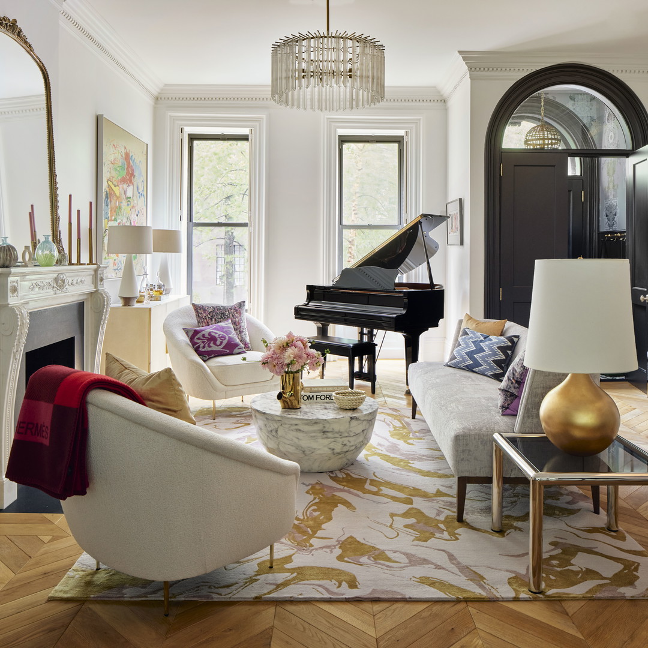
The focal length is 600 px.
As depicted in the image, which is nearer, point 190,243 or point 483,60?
point 483,60

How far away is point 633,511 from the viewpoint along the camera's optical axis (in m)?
3.01

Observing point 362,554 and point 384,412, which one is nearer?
point 362,554

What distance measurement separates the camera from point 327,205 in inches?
287

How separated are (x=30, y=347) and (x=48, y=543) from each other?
1194 millimetres

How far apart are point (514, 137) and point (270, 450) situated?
5147mm

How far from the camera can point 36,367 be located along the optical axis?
373 cm

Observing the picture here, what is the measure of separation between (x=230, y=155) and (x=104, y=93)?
6.85ft

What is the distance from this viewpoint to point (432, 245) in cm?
559

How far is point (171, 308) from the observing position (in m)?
6.03

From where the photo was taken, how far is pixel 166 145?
7.16 meters

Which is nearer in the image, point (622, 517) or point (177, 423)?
point (177, 423)

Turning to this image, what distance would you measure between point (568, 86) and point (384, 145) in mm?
2182

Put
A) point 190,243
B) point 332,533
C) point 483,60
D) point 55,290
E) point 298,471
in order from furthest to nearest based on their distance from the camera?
point 190,243, point 483,60, point 55,290, point 332,533, point 298,471

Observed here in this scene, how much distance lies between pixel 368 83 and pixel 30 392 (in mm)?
2798

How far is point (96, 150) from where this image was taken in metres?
5.35

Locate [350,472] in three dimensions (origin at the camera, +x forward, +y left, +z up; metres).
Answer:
(3.53, -0.16, -0.87)

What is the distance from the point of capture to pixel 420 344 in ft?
25.0

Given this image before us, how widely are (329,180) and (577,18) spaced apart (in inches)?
123

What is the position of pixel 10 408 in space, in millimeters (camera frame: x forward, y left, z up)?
(3066, 1594, -429)

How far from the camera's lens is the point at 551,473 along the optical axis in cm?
213

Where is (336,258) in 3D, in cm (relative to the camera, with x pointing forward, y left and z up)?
(745, -16, 81)

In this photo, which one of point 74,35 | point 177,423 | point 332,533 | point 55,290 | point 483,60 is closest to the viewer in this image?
point 177,423
